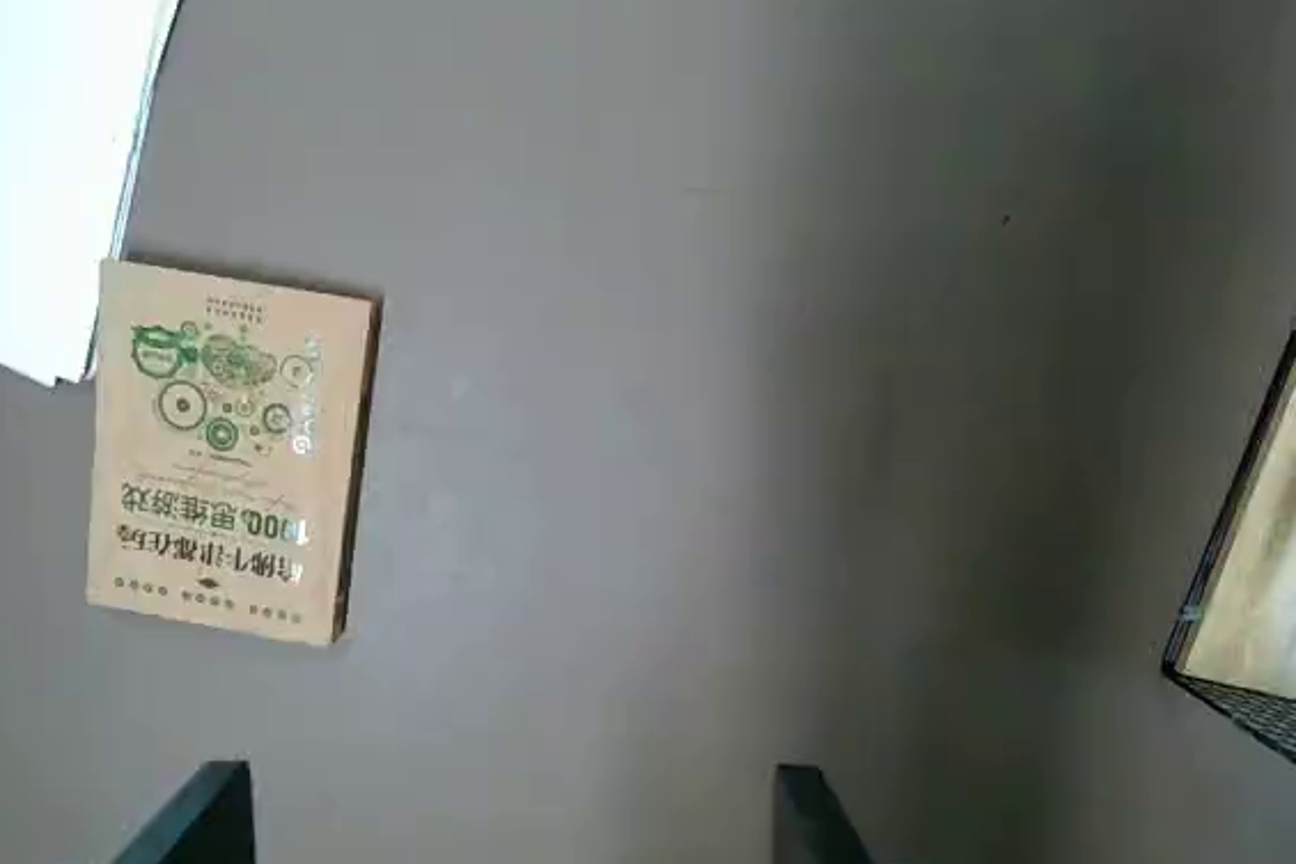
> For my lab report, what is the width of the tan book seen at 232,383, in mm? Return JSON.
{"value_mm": 172}
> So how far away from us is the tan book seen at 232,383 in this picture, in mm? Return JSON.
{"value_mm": 558}
